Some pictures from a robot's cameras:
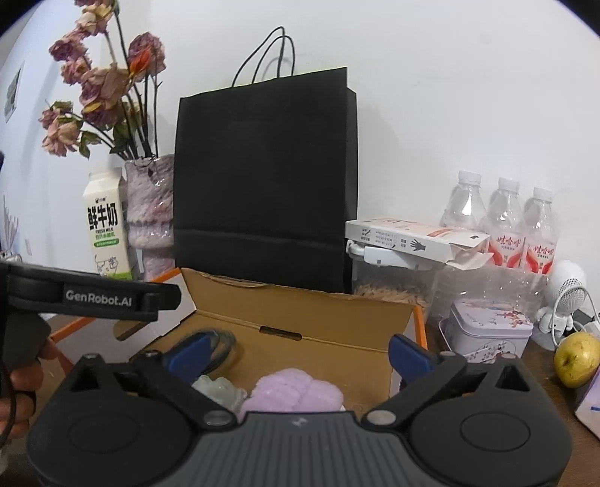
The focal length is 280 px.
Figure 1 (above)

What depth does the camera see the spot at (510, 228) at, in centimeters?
Around 30.4 cm.
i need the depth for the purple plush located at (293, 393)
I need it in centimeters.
Looks like 17.1 cm.
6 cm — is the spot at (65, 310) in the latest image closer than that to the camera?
no
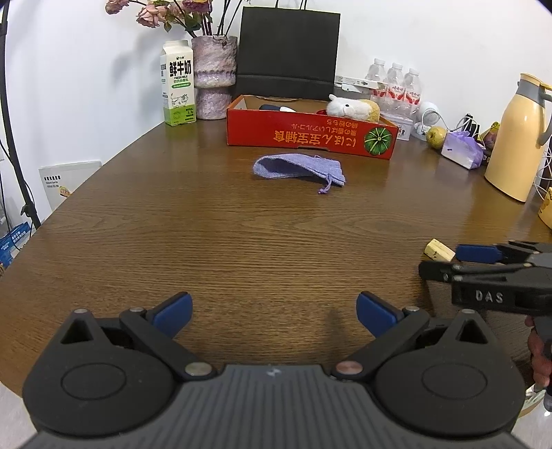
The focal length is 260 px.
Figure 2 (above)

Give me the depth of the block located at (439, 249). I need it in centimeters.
Somewhere near 22.8 cm.
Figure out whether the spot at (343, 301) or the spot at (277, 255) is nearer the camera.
The spot at (343, 301).
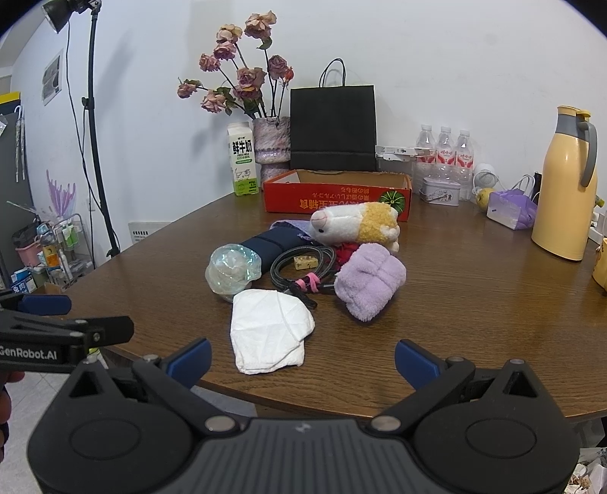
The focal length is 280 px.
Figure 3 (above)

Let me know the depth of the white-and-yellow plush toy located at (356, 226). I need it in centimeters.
Around 34.8 cm.
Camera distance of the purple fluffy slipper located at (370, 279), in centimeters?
About 26.8 cm from the camera.
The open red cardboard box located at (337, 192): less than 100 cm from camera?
yes
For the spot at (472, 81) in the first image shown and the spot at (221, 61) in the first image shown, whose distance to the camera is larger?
The farther one is the spot at (221, 61) in the first image shown.
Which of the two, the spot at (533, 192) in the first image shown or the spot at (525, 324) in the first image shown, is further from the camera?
My answer is the spot at (533, 192) in the first image shown.
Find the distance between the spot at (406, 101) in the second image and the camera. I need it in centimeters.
64.9 cm, roughly.
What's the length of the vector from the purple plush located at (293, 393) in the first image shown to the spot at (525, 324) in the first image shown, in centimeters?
They're about 28.3 cm apart.
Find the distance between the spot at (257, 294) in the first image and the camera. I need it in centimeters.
The camera is 35.2 cm from the spot at (257, 294) in the first image.
